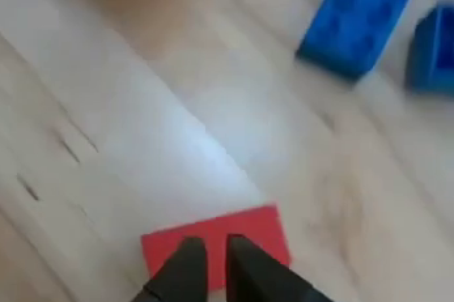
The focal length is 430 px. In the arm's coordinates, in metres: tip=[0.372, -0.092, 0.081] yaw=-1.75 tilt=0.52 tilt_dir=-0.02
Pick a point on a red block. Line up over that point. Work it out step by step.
Red block: pixel (255, 224)
Spot straight below the gripper: (208, 251)
Offset right in the picture ≈ 0.020 m
Offset up in the picture ≈ 0.012 m
Picture right, in the arm's axes = (cos(yaw), sin(yaw)) = (cos(-1.75), sin(-1.75)) = (-0.178, -0.984)
Picture up, in the arm's axes = (-sin(yaw), cos(yaw)) = (0.984, -0.178)
Move = offset right * picture right + offset up * picture up = 0.020 * (-0.178, -0.984) + 0.012 * (0.984, -0.178) = (0.008, -0.022) m
Goal = tip + move = (0.372, -0.092) + (0.008, -0.022) = (0.380, -0.114) m
Length of the move = sqrt(0.008^2 + (-0.022)^2) = 0.023 m
Lined up before the move (within 0.02 m)? 0.023 >= 0.02, so no
